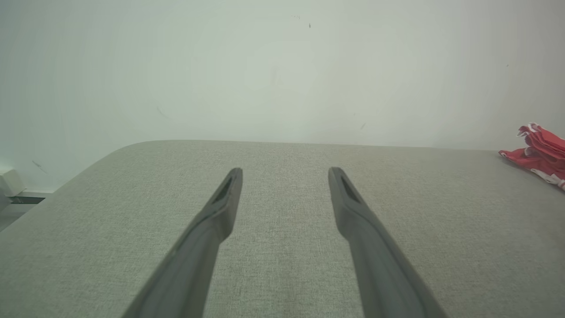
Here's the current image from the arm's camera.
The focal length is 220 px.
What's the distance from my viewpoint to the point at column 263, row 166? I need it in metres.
Roughly 0.368 m.
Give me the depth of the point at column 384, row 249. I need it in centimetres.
Roughly 6.5 cm.
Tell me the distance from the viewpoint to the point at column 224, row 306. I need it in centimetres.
Roughly 18.0 cm.
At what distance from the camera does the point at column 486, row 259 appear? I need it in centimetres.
Roughly 22.6 cm.
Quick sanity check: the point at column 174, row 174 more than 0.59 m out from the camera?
Nope.
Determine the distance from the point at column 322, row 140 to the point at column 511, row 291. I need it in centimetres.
Roughly 53.0 cm.
